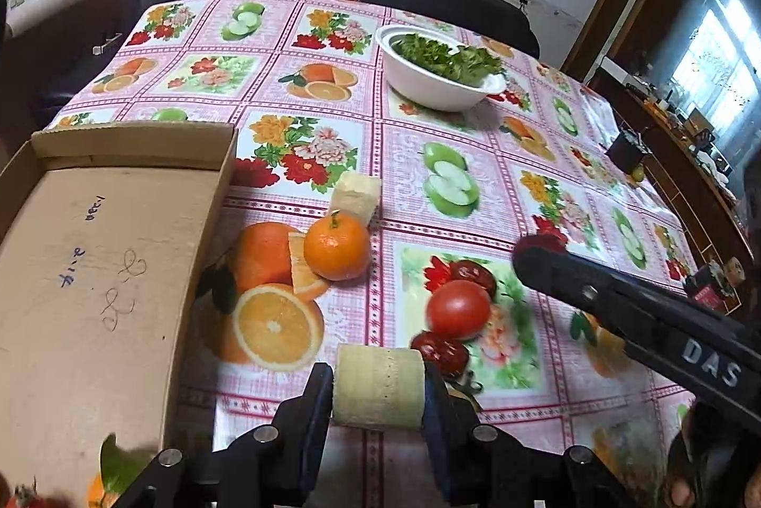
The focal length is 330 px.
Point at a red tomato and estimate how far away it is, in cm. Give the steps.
Location: (459, 307)
Edges: (452, 337), (464, 280)
Apparent size = √((464 − 452)² + (337 − 280)²) = 58 px
Real size ≈ 3.0 cm
Distance = focal length × real size / apparent size = 330 × 3.0 / 58 = 17.1 cm
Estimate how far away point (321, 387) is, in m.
0.101
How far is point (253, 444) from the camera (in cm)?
7.2
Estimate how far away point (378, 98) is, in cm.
29.6
